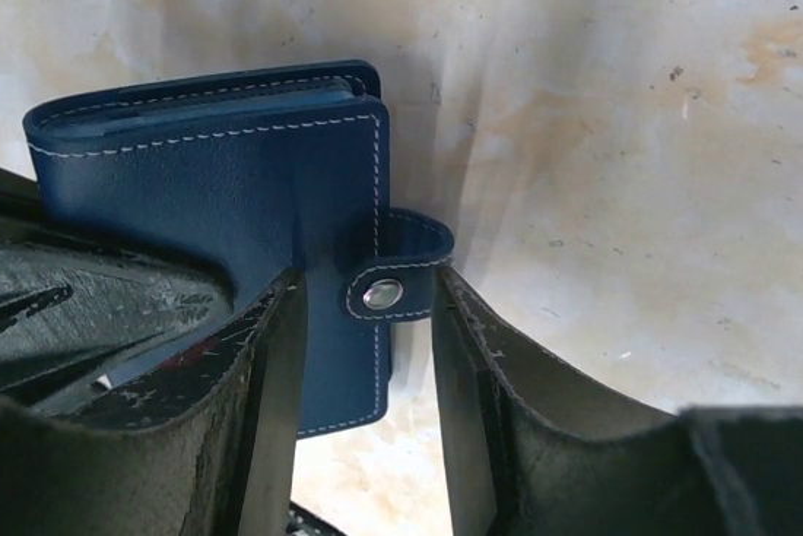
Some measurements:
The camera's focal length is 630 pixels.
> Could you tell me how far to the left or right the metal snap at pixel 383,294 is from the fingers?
0.3 centimetres right
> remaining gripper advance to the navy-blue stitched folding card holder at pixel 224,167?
1.0 centimetres
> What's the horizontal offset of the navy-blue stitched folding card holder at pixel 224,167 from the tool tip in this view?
3.0 centimetres left
